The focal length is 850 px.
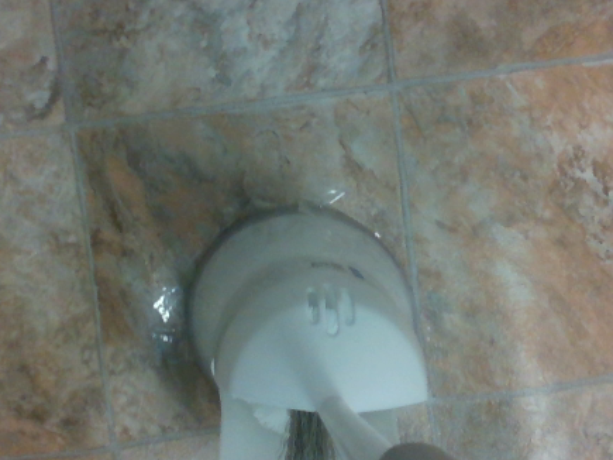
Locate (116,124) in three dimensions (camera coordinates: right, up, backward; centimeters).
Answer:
(-9.7, 5.4, -43.3)

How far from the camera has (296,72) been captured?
439 mm

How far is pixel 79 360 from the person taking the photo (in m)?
0.446

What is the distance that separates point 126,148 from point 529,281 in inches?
8.81

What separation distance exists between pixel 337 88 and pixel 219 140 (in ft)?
0.220

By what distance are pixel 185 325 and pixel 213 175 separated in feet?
0.263

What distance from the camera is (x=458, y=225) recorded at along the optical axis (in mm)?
456

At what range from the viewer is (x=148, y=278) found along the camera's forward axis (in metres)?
0.444

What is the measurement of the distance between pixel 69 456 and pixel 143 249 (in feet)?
0.382

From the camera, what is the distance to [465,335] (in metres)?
0.464

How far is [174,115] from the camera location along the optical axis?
0.435 meters

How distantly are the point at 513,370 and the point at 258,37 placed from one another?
0.732 ft

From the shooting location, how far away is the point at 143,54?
0.430m

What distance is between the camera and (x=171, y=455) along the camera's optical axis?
17.95 inches

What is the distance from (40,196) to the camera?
0.434 m

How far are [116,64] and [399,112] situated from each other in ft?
0.485

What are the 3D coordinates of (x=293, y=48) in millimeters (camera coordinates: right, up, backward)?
(-7, 93, -437)

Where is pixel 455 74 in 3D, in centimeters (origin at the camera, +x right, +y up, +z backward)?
(7.7, 8.1, -44.6)
